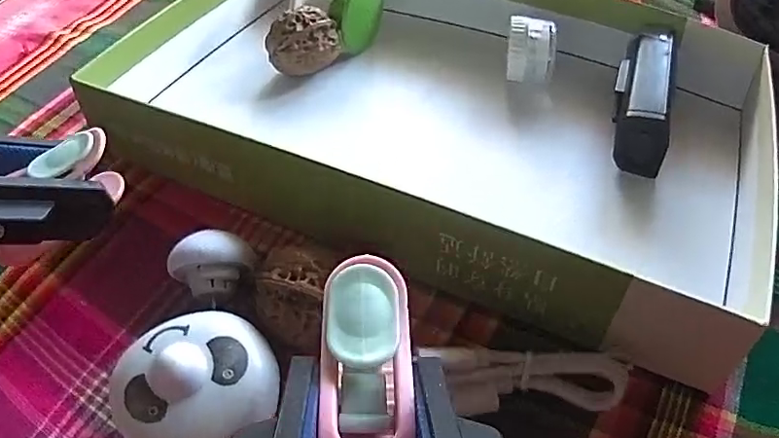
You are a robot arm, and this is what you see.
Operator: For a two-finger grasp, how wide is the walnut at (305, 39) (m)?
Robot: 0.030m.
Operator: Please determine how far apart the walnut at (305, 39) and the shallow green box at (408, 154) are. In m, please.
Robot: 0.067m.
Operator: Tell me the distance from the viewpoint to the shallow green box at (408, 154). In m, please.
Robot: 0.214m.
